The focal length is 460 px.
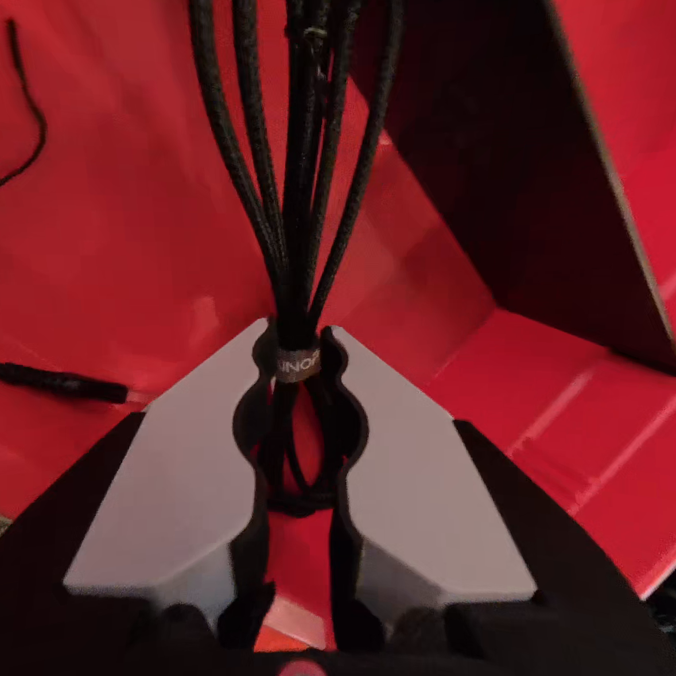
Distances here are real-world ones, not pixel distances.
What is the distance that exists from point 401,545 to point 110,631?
4.1 cm

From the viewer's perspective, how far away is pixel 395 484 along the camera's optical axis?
0.079 m

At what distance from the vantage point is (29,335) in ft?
0.430

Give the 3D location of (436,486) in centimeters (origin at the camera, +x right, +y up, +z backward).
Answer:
(1.7, -2.6, -7.9)

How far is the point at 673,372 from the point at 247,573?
14.7cm

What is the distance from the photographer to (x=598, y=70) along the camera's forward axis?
0.196 meters

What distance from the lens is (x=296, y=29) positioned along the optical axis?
0.099 meters

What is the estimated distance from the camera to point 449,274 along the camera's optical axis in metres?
0.195

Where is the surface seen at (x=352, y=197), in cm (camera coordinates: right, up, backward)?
(0.3, 3.4, -12.0)

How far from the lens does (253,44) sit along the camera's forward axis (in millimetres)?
95

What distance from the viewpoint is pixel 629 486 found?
14.3 centimetres

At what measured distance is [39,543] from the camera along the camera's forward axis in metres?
0.063

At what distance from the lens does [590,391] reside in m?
0.167

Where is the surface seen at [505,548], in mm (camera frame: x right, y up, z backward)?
(25, -32, -69)
